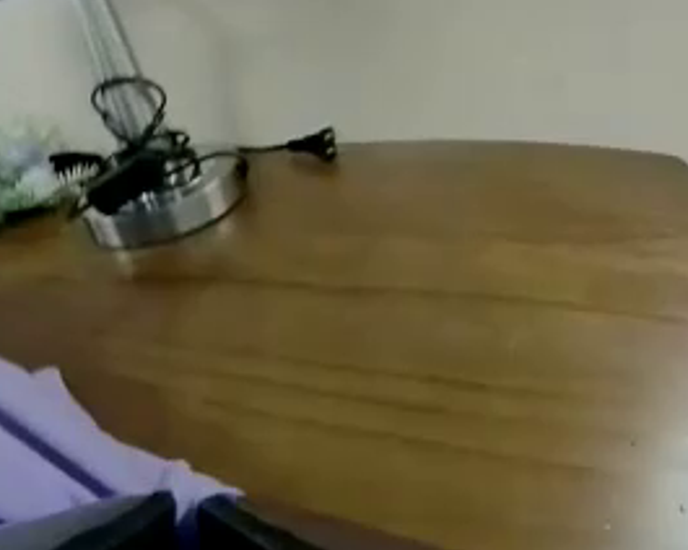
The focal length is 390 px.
depth from camera for the point at x=237, y=289
A) 21.7 cm
B) 47.4 cm
A) 21.7 cm
The point at x=385, y=317 — depth?
A) 19.6 cm
B) 12.3 cm
C) 49.2 cm
D) 31.0 cm
A) 19.6 cm
Compute the depth of the point at x=157, y=40 in camera coordinates.
A) 115.7 cm
B) 33.4 cm
C) 18.0 cm
D) 62.2 cm
B) 33.4 cm
